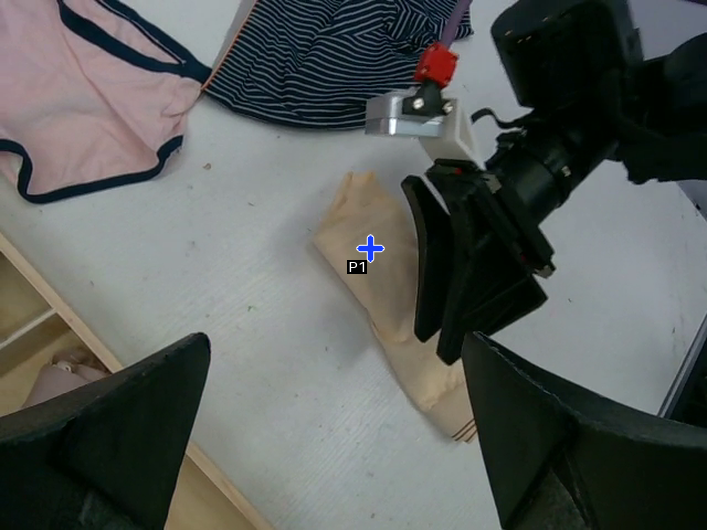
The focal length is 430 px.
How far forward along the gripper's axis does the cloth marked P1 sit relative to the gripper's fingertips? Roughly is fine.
184 mm
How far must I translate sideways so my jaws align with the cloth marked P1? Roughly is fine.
right 18 mm
